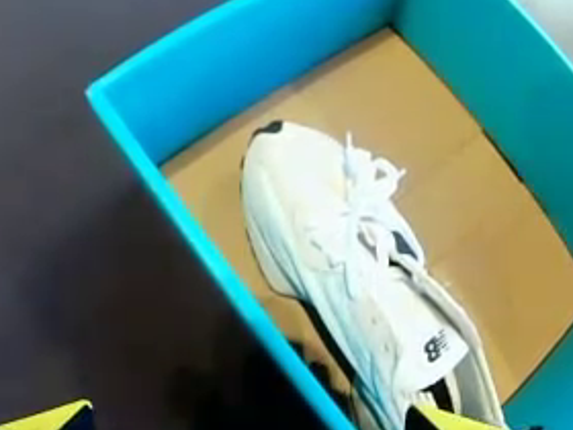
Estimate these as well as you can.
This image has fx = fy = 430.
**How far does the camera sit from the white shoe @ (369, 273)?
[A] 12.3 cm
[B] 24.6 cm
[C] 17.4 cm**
[B]

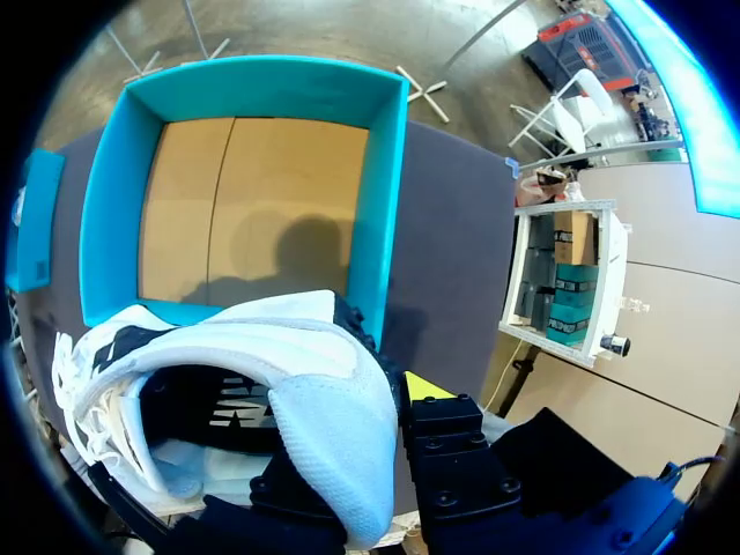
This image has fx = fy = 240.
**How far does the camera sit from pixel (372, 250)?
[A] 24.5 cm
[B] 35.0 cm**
[A]

